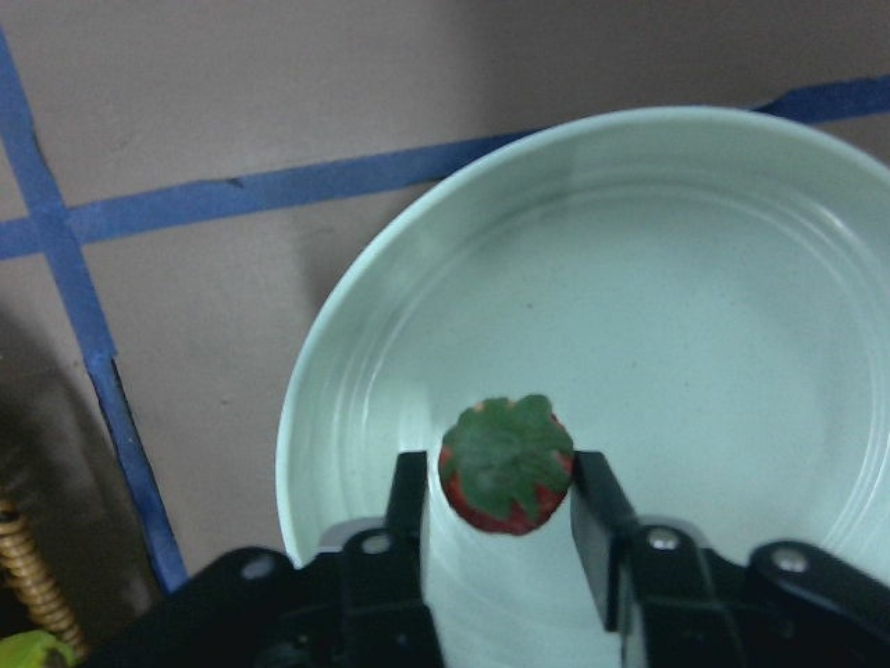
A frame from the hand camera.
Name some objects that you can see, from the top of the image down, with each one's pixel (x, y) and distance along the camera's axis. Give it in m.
blue tape: [854, 98]; 0.171 m
blue tape: [193, 202]; 0.171 m
blue tape: [47, 220]; 0.171 m
blue tape: [17, 237]; 0.172 m
white plate: [698, 295]; 0.179 m

